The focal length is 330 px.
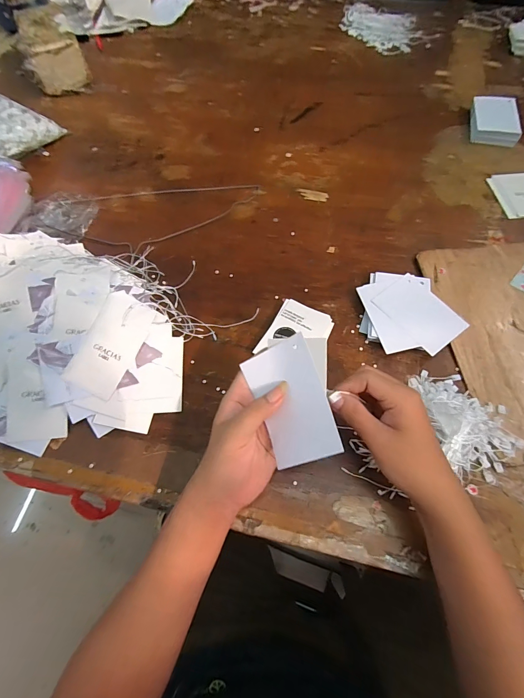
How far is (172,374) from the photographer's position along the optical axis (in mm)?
396

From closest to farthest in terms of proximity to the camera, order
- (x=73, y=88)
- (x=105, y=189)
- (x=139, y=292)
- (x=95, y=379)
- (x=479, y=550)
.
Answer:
(x=479, y=550), (x=95, y=379), (x=139, y=292), (x=105, y=189), (x=73, y=88)

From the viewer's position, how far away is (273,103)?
64.5cm

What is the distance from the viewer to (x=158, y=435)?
0.377 metres

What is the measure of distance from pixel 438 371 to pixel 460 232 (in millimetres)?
239

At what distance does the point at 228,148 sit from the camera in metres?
0.605

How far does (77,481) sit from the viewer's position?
1.173ft

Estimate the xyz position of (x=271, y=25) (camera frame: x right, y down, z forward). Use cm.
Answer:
(2.3, -76.1, 75.5)

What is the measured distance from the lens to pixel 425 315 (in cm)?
40.5

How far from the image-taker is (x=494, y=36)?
705 millimetres

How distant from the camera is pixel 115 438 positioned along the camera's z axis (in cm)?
37.7

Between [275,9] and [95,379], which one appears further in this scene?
[275,9]

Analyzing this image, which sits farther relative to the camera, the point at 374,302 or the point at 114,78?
the point at 114,78

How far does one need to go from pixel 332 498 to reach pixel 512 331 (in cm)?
30.0

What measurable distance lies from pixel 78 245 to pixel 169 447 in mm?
330

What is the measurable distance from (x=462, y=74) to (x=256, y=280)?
64.7 cm

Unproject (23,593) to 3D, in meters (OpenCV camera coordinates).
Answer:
(-0.672, 0.689, 0.966)

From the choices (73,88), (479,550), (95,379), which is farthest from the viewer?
(73,88)

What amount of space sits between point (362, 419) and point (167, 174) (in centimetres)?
53.4

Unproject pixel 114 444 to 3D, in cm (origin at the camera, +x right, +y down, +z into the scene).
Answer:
(-16.4, 10.6, 37.4)

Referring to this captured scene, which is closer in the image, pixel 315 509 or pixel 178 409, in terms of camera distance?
pixel 315 509

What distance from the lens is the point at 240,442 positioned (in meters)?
0.277

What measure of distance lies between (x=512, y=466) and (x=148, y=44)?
1074mm
